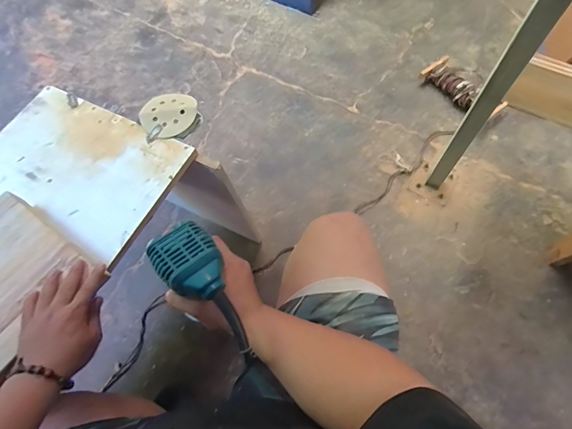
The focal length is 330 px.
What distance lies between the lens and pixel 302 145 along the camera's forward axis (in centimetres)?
130.7

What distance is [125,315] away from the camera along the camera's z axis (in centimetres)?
113.6

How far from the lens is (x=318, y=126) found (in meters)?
1.346

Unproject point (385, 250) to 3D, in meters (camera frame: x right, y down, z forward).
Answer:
(0.344, 0.124, 1.096)

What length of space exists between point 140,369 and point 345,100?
3.972 ft

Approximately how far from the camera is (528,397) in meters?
0.851

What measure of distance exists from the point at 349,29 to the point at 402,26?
25.4cm

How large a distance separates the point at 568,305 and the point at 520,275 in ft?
0.511

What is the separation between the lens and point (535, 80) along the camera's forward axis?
1153 mm

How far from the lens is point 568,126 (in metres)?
1.175

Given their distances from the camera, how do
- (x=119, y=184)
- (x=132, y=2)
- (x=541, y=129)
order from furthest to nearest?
(x=132, y=2), (x=541, y=129), (x=119, y=184)

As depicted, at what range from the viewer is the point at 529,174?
3.764 feet

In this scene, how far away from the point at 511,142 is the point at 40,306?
4.878 ft

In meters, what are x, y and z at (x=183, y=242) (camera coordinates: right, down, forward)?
(-0.118, 0.033, 0.408)

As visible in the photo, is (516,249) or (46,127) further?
(516,249)

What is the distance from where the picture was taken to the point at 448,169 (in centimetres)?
100.4

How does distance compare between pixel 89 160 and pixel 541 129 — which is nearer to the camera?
pixel 89 160

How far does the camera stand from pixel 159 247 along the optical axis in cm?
40.0

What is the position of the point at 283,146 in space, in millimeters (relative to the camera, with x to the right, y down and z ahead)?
(-1, -265, 1309)

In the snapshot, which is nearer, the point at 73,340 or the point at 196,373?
the point at 73,340

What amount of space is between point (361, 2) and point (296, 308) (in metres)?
1.606

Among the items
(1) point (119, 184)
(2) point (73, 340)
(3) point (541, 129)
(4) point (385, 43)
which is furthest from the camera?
(4) point (385, 43)

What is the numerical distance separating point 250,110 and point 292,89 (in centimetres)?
20.3
